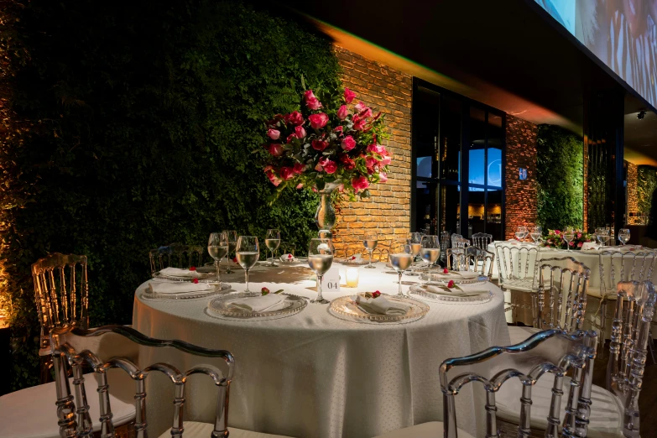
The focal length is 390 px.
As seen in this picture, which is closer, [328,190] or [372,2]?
[328,190]

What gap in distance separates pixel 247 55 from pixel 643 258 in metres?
3.95

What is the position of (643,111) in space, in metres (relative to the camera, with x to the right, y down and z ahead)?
(6.12, -2.09, 7.49)

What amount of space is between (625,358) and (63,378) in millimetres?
1785

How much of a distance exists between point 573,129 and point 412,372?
32.4 ft

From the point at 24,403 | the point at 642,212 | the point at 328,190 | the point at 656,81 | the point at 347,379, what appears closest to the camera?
the point at 347,379

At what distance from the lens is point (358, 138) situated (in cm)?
209

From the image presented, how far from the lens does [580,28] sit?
464cm

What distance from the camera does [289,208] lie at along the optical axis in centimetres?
399

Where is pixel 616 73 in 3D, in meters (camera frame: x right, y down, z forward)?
(4.20, -2.12, 5.63)

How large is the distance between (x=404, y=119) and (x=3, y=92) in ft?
14.3

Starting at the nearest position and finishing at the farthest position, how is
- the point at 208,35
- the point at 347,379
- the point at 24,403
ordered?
the point at 347,379 < the point at 24,403 < the point at 208,35

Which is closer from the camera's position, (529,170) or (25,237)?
(25,237)

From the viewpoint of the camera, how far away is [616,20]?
529cm

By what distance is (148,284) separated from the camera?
5.73 ft

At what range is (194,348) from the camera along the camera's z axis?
2.23 ft

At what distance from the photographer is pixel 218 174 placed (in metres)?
3.36

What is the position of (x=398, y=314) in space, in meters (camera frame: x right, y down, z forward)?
(0.21, 0.29, 1.17)

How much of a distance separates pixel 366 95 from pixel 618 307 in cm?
396

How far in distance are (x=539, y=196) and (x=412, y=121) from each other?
461cm

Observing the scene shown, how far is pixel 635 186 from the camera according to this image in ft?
51.5

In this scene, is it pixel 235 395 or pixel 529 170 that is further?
pixel 529 170

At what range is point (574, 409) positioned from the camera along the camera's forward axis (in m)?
0.82
